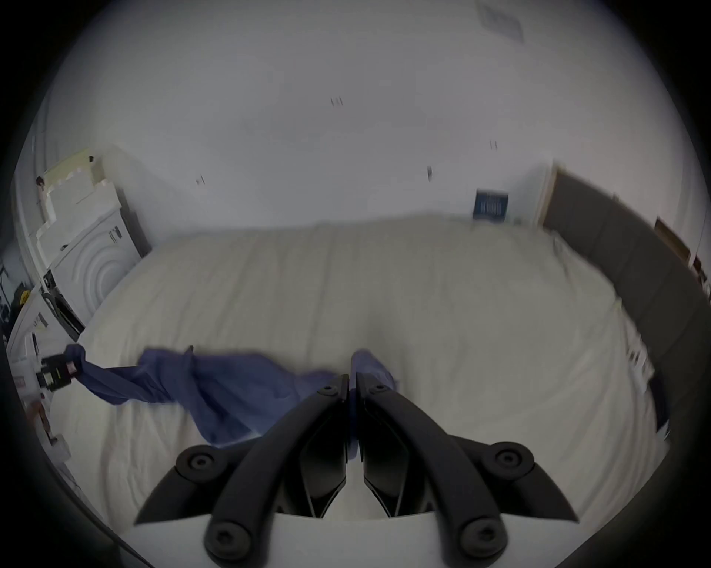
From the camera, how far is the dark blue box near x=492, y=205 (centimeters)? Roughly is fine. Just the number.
77

